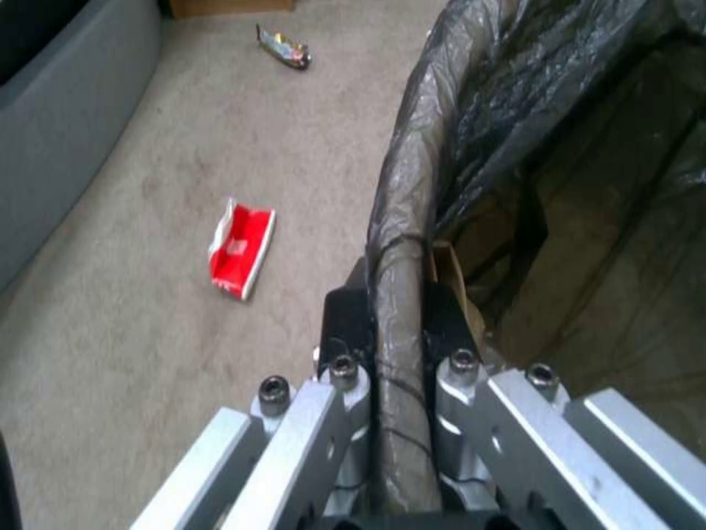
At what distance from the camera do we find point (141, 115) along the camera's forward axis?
33.93 inches

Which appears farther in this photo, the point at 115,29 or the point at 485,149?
the point at 115,29

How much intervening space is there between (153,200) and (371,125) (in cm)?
47.1

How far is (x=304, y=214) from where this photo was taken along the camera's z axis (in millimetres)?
684

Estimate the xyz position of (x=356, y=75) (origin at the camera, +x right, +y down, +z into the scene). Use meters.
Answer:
(0.012, -0.381, 0.928)

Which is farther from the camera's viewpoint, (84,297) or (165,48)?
(165,48)

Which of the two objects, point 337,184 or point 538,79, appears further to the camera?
point 337,184

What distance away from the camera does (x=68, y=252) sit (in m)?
0.648

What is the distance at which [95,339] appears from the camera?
0.558 m

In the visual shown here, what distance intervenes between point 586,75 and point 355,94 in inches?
30.93

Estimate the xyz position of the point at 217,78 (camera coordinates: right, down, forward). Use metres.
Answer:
(-0.350, -0.382, 0.940)

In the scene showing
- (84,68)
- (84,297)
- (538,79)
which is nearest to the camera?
(538,79)

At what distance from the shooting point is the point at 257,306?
58.7 centimetres

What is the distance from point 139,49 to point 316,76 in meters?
0.436

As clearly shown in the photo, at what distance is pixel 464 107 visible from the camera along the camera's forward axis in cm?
14.5

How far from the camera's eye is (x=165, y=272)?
24.75 inches

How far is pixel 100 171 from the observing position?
0.758m

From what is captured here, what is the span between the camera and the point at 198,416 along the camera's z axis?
0.494 metres

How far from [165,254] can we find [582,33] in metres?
0.662

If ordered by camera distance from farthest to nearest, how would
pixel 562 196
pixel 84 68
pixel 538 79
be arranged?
pixel 84 68 > pixel 562 196 > pixel 538 79

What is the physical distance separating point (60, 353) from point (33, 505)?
16.7 cm

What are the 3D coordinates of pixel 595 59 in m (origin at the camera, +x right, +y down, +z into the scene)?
(0.101, -0.067, 0.149)

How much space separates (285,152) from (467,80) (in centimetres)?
67.8
